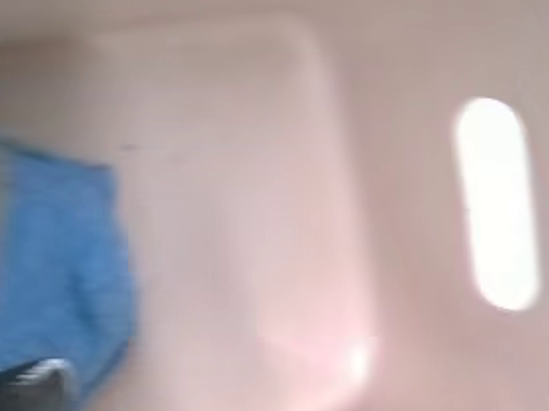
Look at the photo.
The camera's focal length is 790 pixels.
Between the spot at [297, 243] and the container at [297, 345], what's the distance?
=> 0.037 m.
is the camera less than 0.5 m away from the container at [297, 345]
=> Yes.
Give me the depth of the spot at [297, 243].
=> 0.276 m.
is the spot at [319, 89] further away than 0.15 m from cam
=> Yes.
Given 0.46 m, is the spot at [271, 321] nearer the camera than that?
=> Yes.
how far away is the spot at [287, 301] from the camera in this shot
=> 0.274 m.
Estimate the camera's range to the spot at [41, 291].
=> 0.193 m.
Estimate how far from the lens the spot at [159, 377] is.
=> 0.247 m.
